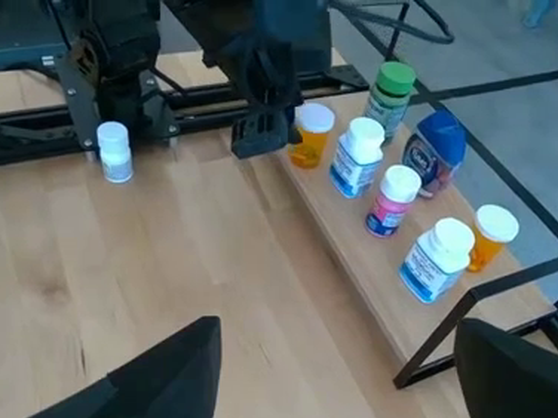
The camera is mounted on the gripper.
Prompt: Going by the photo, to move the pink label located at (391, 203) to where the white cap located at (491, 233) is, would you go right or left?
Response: right

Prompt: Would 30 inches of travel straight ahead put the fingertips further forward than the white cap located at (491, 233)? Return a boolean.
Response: true

